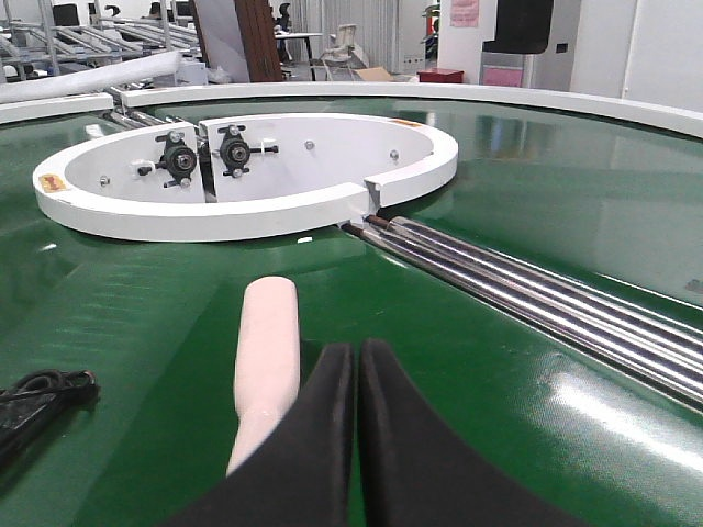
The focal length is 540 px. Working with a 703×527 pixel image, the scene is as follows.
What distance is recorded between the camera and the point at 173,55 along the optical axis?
6.095ft

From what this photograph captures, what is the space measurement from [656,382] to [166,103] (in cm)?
144.8

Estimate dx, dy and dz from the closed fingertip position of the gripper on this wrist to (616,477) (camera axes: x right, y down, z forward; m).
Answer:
(0.147, 0.099, 0.186)

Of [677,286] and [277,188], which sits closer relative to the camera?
[677,286]

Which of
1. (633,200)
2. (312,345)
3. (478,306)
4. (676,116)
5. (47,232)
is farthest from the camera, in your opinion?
(676,116)

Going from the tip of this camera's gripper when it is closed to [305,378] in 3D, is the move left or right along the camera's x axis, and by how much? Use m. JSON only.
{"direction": "left", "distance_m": 0.034}

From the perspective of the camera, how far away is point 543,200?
0.74 meters

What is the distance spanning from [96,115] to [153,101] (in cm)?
17.4

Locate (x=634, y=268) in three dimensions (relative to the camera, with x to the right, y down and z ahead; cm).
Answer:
(28.0, 2.2, 54.8)

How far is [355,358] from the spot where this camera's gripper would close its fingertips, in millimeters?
16

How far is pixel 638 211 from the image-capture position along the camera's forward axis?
69.2 cm

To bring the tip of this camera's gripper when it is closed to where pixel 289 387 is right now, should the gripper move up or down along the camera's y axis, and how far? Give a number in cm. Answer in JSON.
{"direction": "down", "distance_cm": 4.6}

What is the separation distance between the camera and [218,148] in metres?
1.09

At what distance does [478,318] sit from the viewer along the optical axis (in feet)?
1.51

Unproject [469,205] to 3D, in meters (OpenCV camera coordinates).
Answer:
(0.156, -0.054, 0.727)

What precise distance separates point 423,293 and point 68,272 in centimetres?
35.6

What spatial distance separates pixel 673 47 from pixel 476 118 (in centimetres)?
228.4

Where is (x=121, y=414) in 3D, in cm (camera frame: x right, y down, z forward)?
(-15.3, 11.1, 36.2)

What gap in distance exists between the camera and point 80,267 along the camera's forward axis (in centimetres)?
56.6

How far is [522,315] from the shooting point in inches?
18.34

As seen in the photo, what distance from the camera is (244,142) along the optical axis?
3.597ft

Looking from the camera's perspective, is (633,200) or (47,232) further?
(633,200)

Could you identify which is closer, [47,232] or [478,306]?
[478,306]

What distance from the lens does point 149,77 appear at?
185.4cm

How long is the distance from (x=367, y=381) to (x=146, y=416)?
307mm

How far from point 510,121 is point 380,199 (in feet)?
2.26

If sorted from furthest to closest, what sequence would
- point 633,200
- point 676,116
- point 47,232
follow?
1. point 676,116
2. point 633,200
3. point 47,232
